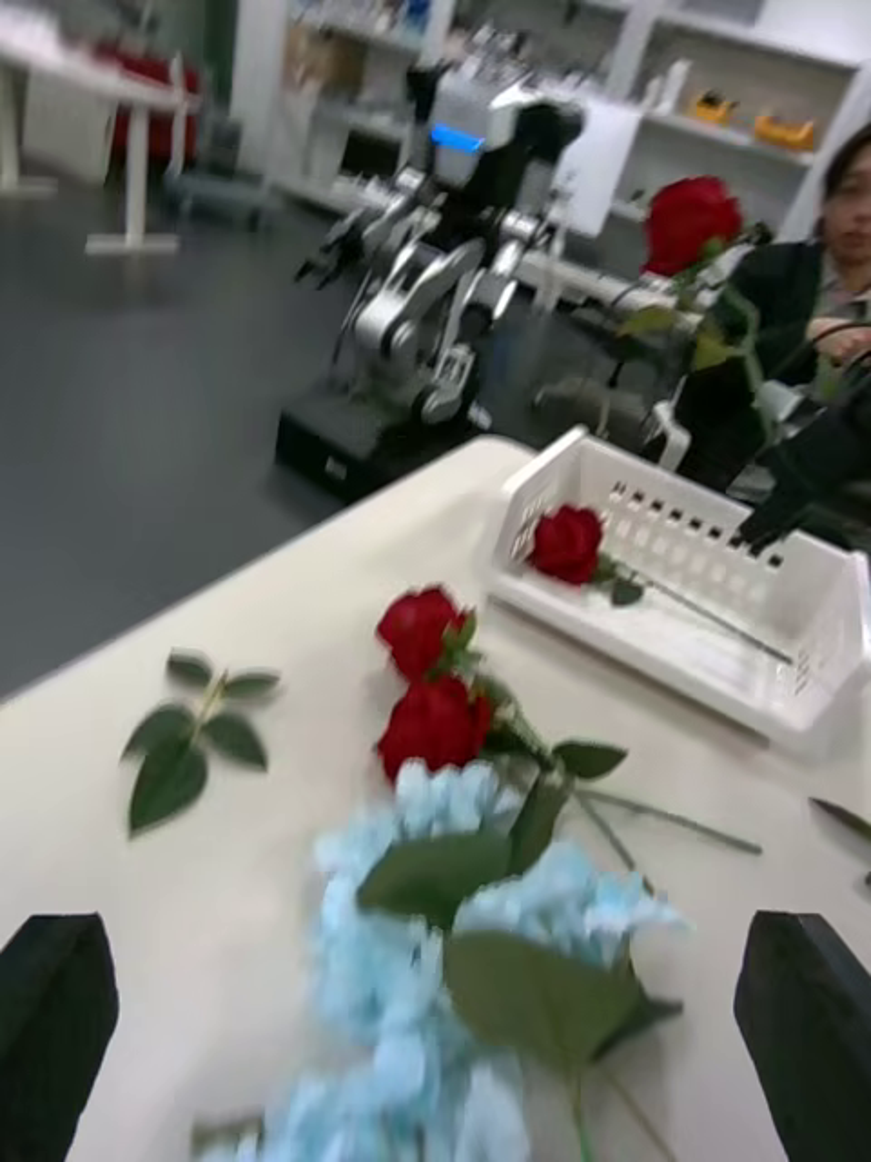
* **true width of the red flower located at <570, 541>:** 70 mm
* **the red flower located at <570, 541> distance from viewpoint:** 751 mm
* **closest between the red rose located at <440, 723> and the big leaf located at <434, 881>:** the big leaf
